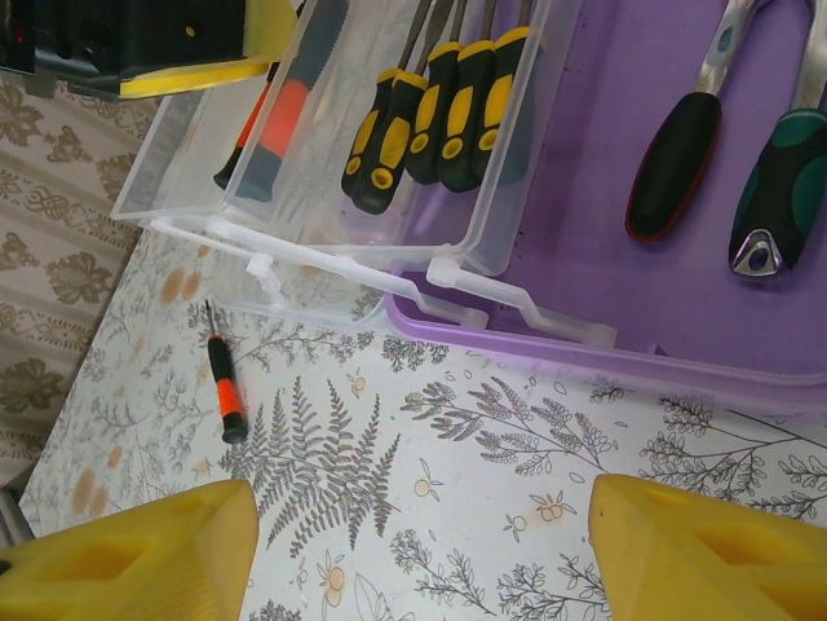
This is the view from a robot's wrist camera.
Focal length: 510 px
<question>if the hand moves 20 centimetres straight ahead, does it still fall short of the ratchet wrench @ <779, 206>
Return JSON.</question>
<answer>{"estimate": false}</answer>
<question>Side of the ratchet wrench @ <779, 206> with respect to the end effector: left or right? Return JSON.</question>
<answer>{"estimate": "right"}</answer>
